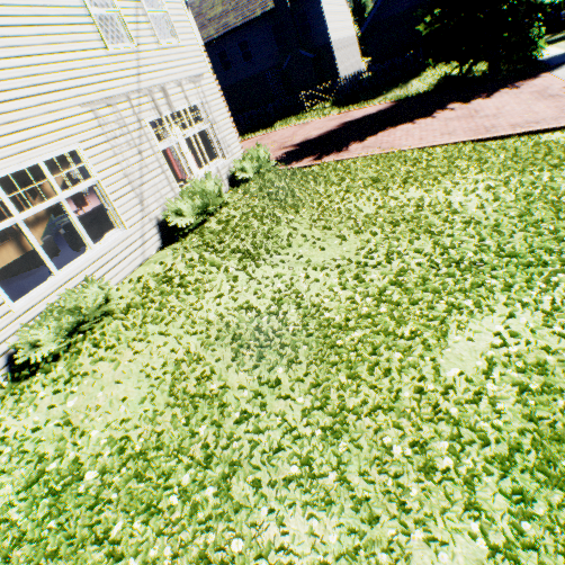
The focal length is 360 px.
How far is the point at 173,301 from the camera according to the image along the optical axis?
635 centimetres

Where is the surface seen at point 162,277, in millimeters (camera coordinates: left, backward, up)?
(2402, -7143, 130)

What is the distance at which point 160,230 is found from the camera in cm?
887

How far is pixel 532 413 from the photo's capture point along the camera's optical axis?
3610mm

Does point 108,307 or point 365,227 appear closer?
point 108,307

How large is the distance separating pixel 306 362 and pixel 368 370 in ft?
2.55

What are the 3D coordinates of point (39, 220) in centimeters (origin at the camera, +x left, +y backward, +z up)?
(451, -648, 118)

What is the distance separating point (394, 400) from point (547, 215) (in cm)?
483

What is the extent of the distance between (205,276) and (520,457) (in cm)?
525

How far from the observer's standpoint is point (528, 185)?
7419 mm

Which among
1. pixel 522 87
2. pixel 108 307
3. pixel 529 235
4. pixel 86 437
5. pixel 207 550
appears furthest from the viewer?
pixel 522 87

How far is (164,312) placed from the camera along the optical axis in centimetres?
614

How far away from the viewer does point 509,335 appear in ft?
14.4

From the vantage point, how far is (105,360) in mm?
5322

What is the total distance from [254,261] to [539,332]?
4.55 m

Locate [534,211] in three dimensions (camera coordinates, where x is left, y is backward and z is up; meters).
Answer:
(-4.57, -6.59, 1.33)

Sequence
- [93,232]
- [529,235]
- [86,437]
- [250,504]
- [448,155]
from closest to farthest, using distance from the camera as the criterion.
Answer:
[250,504]
[86,437]
[529,235]
[448,155]
[93,232]

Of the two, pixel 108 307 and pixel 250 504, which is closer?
pixel 250 504

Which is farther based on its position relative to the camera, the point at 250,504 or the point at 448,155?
the point at 448,155

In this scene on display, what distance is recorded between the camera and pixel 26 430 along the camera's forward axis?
4768 millimetres

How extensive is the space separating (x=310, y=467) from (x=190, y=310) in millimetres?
3340

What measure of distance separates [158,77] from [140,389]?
8.25m

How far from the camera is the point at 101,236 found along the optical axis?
38.3 feet
